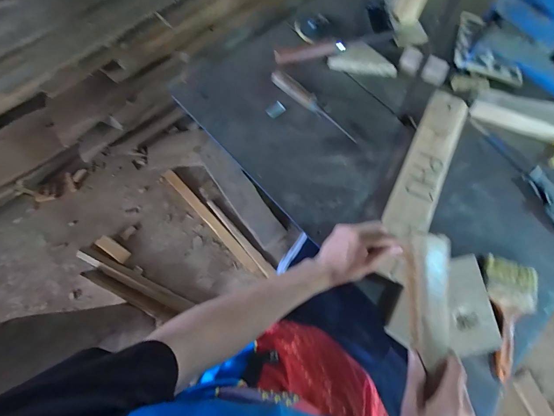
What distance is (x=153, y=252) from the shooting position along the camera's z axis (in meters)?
1.230

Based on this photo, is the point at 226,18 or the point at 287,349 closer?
the point at 287,349

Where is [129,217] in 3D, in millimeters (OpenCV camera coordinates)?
(-612, 37, 1292)

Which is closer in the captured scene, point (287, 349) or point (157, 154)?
point (287, 349)

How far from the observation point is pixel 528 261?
50.4cm

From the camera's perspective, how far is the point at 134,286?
1.206m

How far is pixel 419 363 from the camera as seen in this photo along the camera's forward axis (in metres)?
0.369

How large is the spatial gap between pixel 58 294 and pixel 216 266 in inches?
24.45

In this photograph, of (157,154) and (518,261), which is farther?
(157,154)

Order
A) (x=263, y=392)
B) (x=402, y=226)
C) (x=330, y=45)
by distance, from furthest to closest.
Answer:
(x=330, y=45) > (x=402, y=226) > (x=263, y=392)

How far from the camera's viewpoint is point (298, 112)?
0.601 m

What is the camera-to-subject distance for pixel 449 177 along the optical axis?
55.4 cm

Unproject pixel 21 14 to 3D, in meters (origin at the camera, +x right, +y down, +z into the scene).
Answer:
(-0.898, -0.686, 1.089)

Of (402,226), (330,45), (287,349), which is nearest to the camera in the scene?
(287,349)

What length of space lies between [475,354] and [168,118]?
1353 mm

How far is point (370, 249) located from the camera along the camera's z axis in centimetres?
46.6

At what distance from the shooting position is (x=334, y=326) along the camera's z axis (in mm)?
508

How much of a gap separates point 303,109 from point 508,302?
0.511 m

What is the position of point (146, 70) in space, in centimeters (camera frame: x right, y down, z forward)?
(-54.2, -58.1, 126.5)

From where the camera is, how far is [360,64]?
63.2 cm

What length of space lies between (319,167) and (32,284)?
1295 mm

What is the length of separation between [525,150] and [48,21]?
155.4cm

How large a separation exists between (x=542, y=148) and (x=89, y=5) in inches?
58.43
